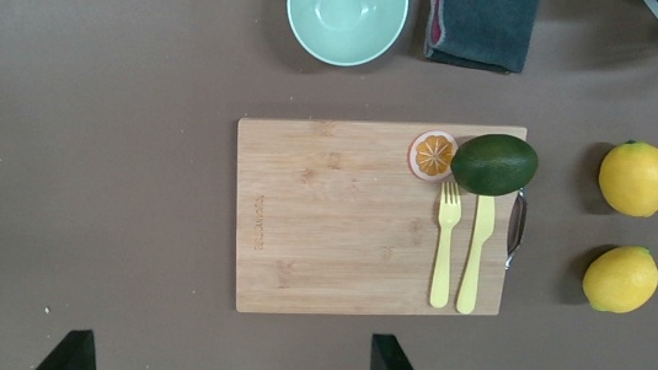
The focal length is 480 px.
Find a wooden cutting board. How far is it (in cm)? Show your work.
Position in the image: (340, 220)
Opposite edges: (377, 313), (381, 122)
Size in the image = sqrt((381 - 377)^2 + (313 - 122)^2) = 191 px
Real size ≈ 23.6 cm
Depth = focal length * real size / size in the image = 480 * 23.6 / 191 = 59.3 cm
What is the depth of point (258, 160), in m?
0.542
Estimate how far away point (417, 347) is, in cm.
61.2
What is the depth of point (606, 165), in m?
0.533
